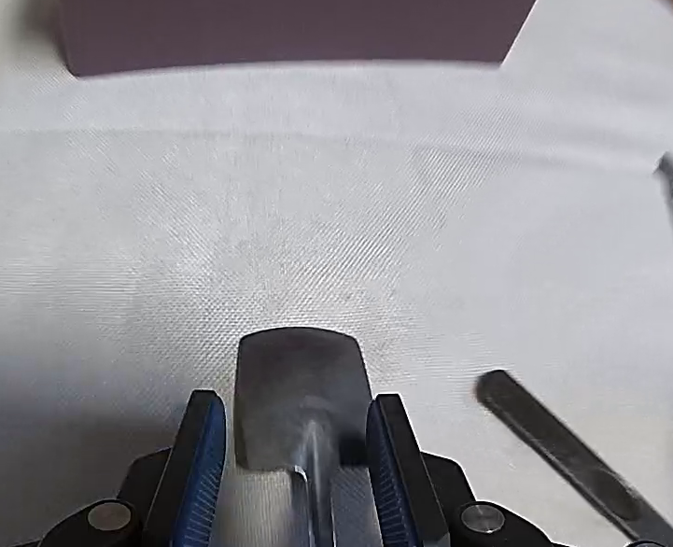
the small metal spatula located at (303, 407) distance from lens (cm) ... 12.6
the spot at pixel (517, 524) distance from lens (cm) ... 7.7
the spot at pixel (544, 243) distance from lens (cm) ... 18.4
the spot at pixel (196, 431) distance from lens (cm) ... 9.9
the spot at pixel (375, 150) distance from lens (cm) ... 18.8
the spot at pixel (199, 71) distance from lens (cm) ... 19.1
